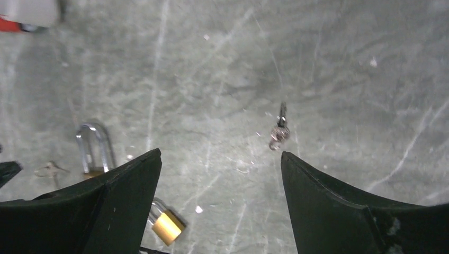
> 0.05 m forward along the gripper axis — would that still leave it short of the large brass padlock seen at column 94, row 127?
yes
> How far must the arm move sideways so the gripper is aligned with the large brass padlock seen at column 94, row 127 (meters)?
0.164 to the left
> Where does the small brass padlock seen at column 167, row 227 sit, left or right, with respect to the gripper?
left
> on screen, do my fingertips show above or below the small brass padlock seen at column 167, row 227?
above
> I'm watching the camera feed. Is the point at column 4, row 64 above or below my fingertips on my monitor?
above
